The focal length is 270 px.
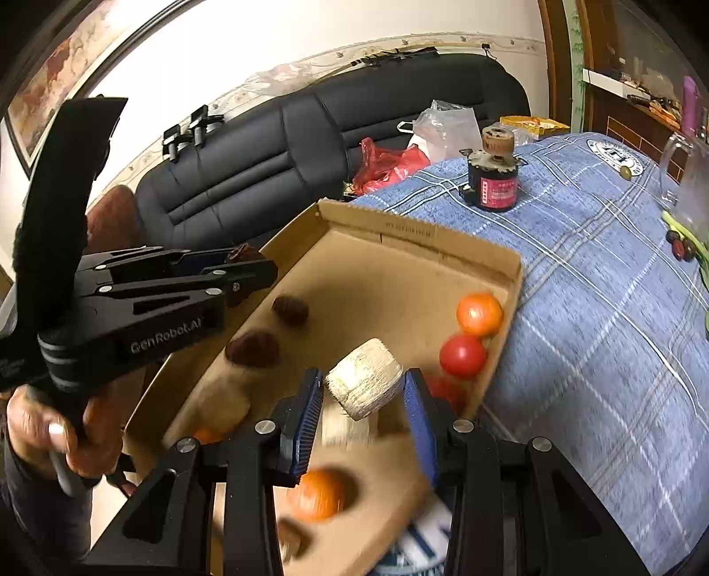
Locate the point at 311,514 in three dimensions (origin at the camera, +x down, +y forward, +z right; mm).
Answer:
(114, 115, -27)

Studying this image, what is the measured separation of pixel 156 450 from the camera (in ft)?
0.55

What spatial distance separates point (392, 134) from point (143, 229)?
1168 millimetres

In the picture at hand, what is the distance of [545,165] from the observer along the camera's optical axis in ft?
0.90

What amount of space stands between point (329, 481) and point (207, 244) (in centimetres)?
113.2

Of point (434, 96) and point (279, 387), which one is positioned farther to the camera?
point (434, 96)

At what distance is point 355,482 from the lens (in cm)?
14.2

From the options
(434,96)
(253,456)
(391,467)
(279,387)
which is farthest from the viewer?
(434,96)

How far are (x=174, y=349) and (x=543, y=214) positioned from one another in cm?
33.3

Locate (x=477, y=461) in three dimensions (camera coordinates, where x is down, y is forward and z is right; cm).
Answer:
(4.3, 6.1, 3.2)

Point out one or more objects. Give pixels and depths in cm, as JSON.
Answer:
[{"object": "pale cut cylinder", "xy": [366, 384], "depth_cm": 10.9}]

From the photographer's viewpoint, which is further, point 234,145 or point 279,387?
point 234,145

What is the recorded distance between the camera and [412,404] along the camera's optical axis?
0.10m

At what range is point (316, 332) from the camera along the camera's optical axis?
0.696 feet

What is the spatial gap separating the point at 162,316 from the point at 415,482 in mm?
155

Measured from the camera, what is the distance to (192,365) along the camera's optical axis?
0.20 m

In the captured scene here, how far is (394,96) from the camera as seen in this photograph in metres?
0.79

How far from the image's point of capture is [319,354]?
0.20m
